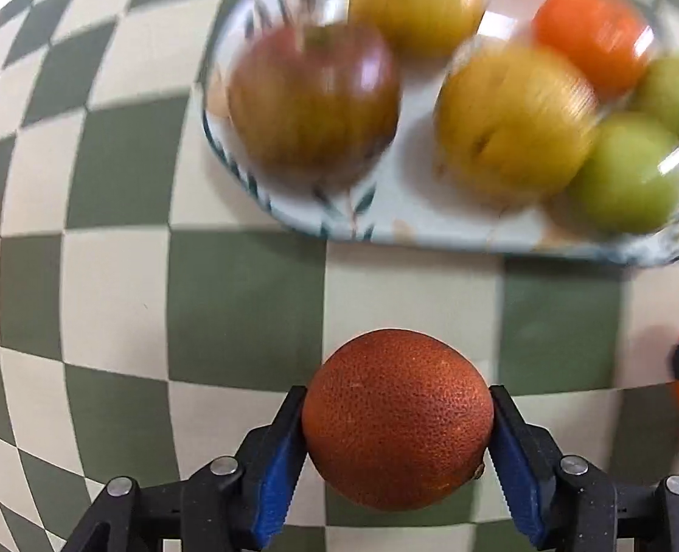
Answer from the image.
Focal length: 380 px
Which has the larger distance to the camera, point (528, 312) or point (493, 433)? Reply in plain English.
Point (528, 312) is deeper.
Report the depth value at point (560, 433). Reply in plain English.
Close to 16.1 cm.
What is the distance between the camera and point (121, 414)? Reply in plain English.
17.4 cm.
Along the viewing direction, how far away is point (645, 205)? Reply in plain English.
Maybe 11.6 cm.
